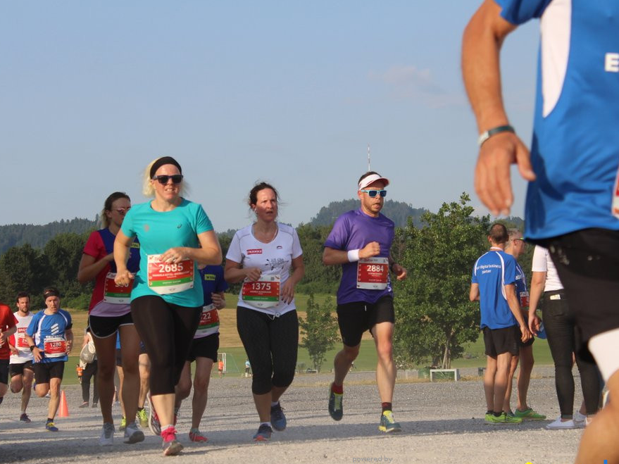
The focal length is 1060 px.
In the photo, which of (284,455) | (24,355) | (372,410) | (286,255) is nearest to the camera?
(284,455)

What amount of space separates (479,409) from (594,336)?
13391 mm

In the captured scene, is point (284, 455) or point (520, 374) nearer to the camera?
point (284, 455)

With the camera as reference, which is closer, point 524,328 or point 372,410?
point 524,328

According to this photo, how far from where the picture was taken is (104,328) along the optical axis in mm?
10333

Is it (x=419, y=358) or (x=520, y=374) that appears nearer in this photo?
(x=520, y=374)

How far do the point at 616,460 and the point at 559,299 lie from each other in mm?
7955

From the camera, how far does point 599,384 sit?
10371 mm

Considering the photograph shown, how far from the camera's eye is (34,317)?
1773 centimetres

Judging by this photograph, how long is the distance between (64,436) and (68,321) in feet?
17.3

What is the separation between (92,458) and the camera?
28.8ft

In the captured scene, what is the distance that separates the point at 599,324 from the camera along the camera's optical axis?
316cm

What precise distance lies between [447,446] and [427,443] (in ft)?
1.22

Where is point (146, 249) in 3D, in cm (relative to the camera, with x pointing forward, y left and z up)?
(896, 138, -15)

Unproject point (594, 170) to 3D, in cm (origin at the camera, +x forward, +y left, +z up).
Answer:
(336, -90, 19)

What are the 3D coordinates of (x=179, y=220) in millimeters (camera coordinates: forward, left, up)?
(8985, 1105, 95)

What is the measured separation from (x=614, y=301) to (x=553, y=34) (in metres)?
0.95

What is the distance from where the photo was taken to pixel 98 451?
31.1 feet

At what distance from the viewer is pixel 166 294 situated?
873 centimetres

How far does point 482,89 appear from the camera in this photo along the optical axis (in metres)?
3.52

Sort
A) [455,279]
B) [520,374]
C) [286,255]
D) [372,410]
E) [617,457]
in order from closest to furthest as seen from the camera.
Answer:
1. [617,457]
2. [286,255]
3. [520,374]
4. [372,410]
5. [455,279]

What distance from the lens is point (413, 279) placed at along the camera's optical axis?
242ft

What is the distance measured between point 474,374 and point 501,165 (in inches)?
1894
